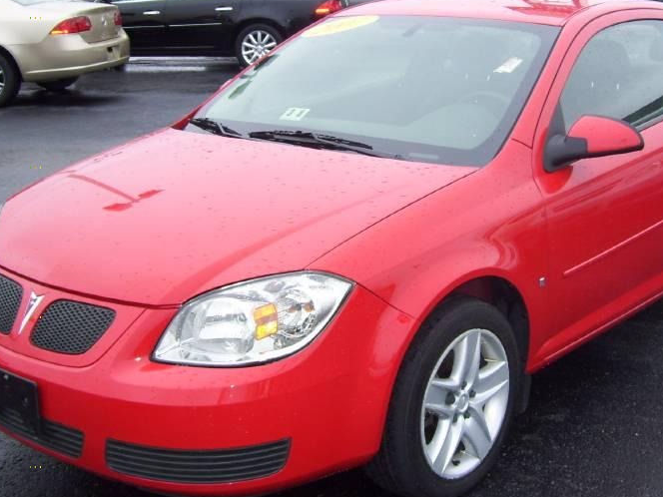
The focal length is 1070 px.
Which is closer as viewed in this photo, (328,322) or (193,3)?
(328,322)

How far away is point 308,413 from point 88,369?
24.1 inches

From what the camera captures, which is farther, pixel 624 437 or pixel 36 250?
pixel 624 437

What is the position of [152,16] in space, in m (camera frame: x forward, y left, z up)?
(15.06, 2.55, 3.30)

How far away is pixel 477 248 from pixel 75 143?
7.01 m

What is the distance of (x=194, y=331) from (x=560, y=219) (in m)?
1.44

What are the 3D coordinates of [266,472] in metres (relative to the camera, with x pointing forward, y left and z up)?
(2.93, 0.18, -0.61)

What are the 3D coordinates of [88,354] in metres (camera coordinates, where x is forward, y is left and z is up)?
(2.96, 0.67, -0.29)

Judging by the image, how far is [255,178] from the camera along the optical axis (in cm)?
358

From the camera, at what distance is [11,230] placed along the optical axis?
349cm

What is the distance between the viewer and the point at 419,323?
10.1 ft

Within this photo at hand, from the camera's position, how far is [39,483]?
3.56 meters

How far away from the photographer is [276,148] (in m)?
3.89

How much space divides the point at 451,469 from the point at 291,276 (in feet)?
2.91

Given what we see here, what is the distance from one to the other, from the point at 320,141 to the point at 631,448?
5.12 feet

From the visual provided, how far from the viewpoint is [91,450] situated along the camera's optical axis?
296 cm

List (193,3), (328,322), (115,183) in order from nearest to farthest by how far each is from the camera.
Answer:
(328,322), (115,183), (193,3)

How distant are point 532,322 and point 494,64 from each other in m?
1.06

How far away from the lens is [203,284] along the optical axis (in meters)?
2.97

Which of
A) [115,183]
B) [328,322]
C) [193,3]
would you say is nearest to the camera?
[328,322]

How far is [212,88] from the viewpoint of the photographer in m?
13.5

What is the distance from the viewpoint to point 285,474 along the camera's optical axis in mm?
2956

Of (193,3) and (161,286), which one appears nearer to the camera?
(161,286)
